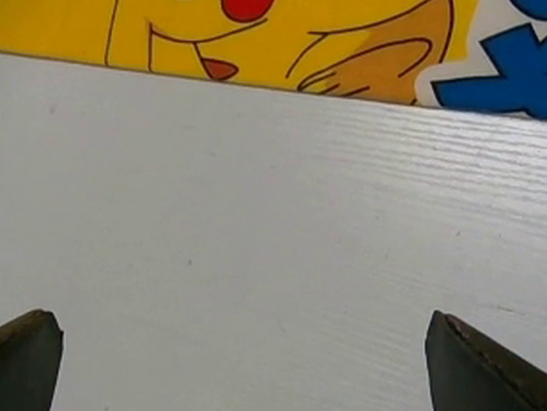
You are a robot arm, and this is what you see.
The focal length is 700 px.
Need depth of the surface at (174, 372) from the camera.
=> Maybe 39 cm.
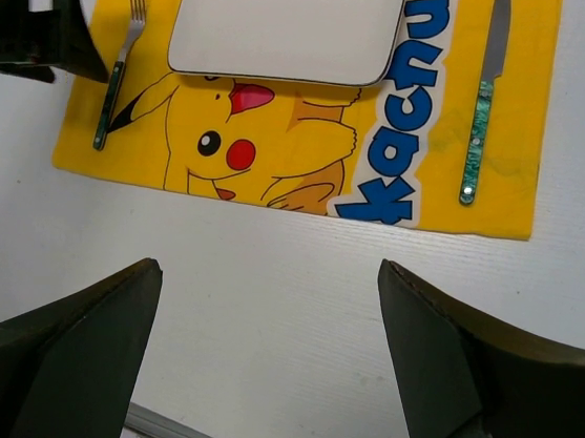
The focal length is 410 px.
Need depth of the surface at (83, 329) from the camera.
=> Maybe 9 cm.
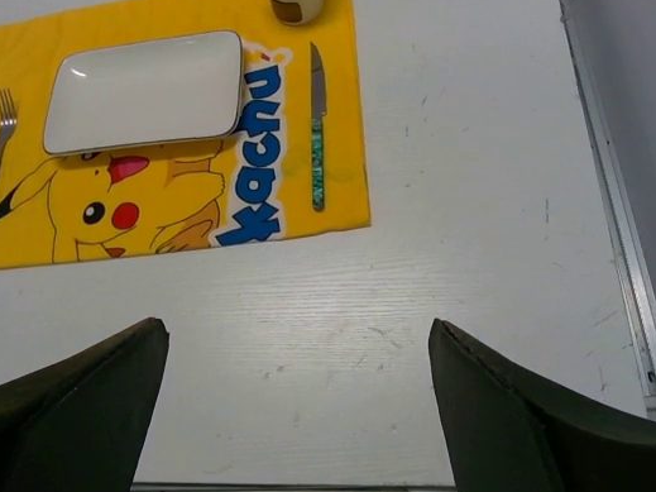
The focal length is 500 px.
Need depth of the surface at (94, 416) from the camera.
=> Maybe 10 cm.
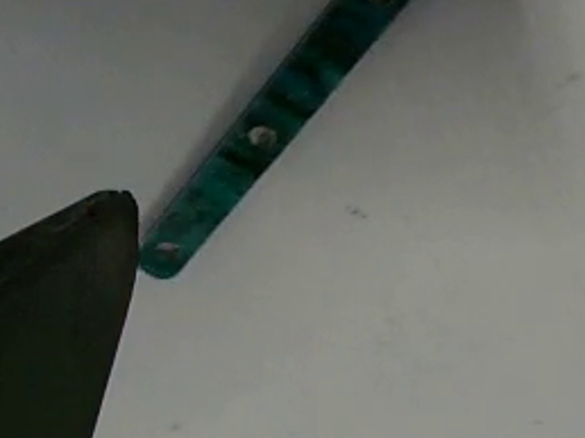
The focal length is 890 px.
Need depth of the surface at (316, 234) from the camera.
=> Maybe 23 cm.
